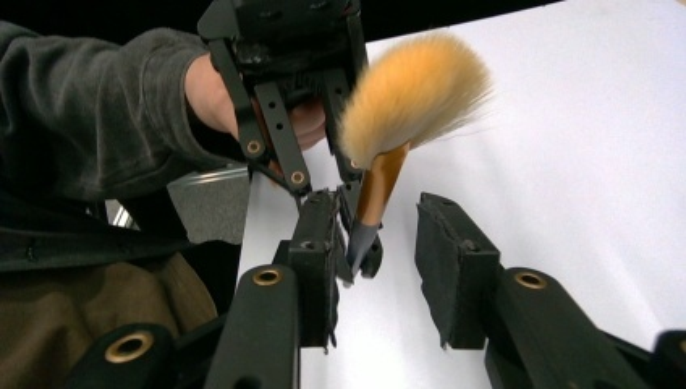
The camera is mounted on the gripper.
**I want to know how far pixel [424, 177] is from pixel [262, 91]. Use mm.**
191 mm

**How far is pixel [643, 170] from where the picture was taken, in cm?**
27.2 cm

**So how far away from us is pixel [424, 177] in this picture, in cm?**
31.0 cm

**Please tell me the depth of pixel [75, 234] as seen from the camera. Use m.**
0.341 m

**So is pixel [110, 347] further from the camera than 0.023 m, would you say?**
yep

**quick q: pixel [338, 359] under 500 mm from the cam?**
yep

